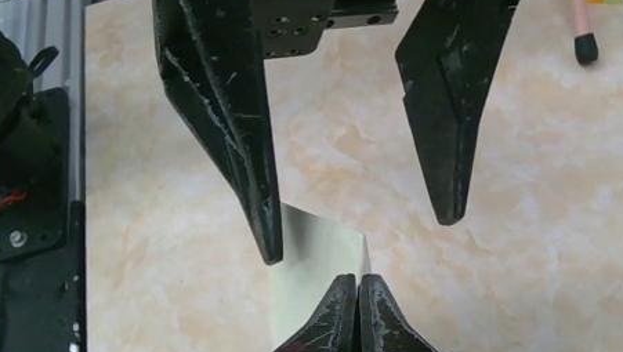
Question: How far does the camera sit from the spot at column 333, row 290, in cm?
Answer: about 12.9 cm

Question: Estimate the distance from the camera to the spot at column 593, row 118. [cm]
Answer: about 49.4 cm

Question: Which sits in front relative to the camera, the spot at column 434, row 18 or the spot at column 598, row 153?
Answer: the spot at column 434, row 18

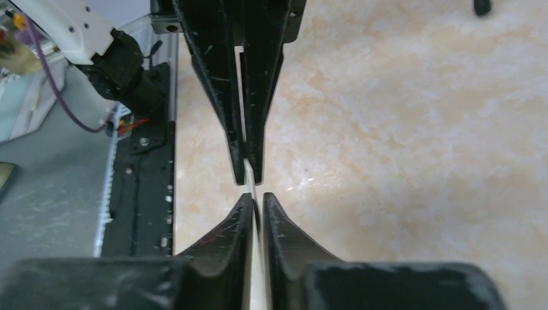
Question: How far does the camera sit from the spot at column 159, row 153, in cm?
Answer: about 49.4 cm

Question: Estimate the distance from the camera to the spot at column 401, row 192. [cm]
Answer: about 34.2 cm

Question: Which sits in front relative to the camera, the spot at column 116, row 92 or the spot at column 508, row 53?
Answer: the spot at column 508, row 53

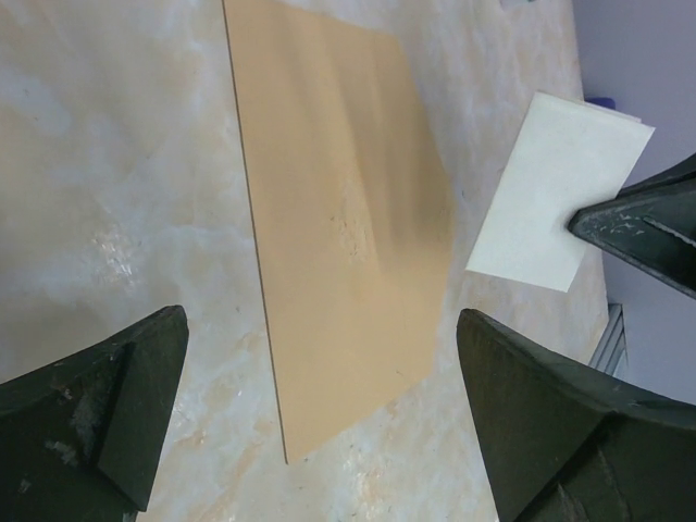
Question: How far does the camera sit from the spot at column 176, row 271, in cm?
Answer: about 18.2 cm

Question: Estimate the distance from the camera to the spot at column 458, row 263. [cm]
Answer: about 35.9 cm

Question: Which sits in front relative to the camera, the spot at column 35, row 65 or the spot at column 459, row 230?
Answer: the spot at column 35, row 65

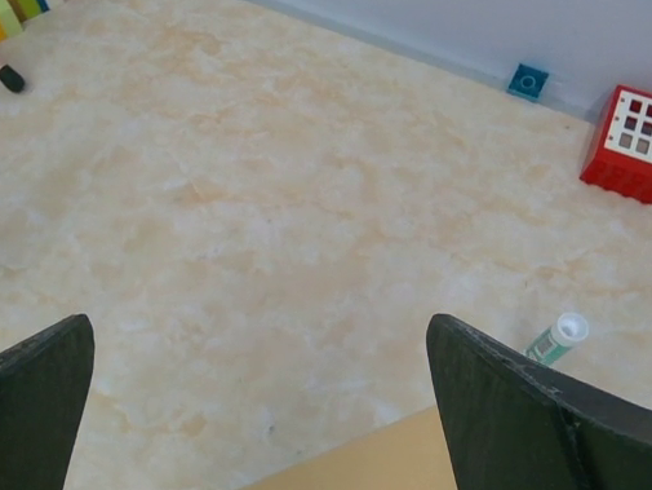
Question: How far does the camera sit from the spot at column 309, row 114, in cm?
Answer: about 55.9 cm

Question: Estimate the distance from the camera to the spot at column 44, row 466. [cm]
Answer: about 10.9 cm

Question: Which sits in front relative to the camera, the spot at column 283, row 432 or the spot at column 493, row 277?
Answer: the spot at column 283, row 432

